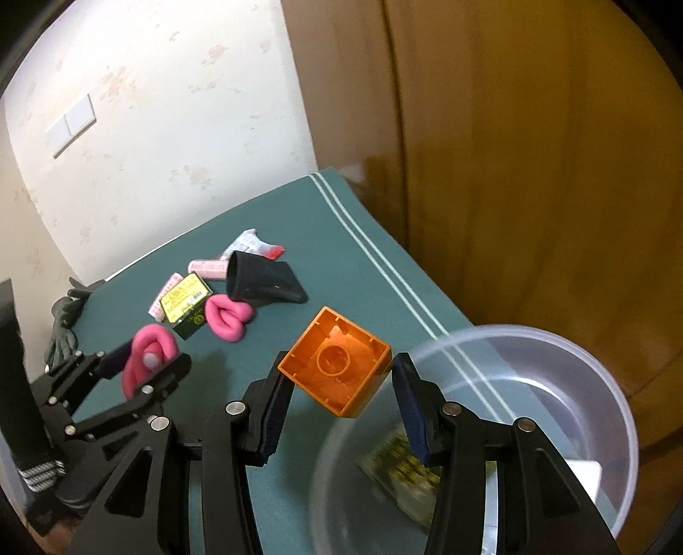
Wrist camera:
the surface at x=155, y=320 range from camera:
28 centimeters.
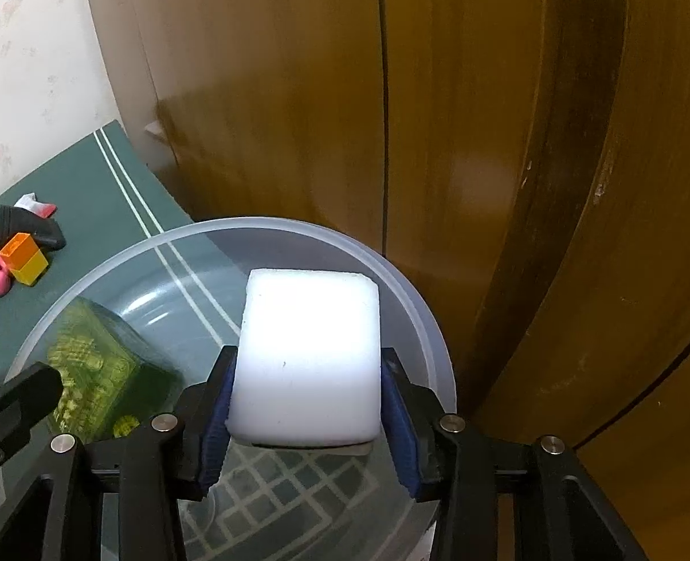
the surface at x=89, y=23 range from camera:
41 centimeters.
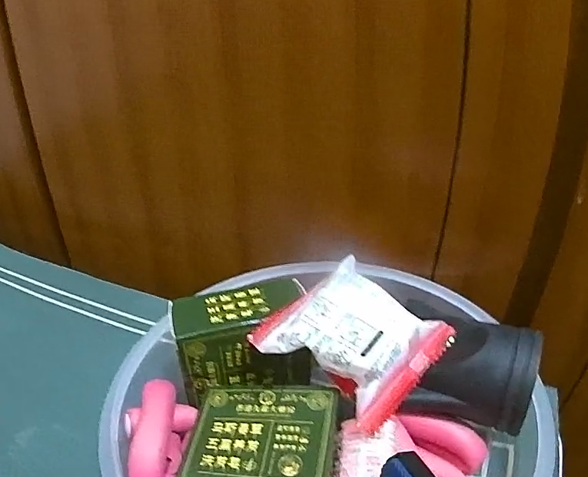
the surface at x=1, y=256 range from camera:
33 centimeters.
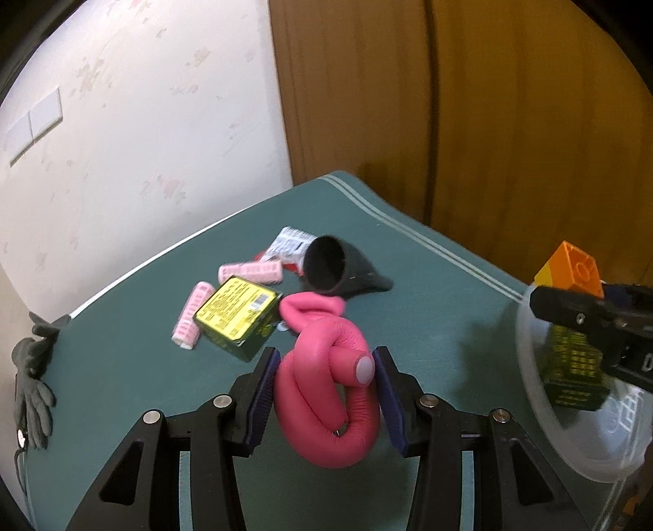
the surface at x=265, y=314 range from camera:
20 centimeters.
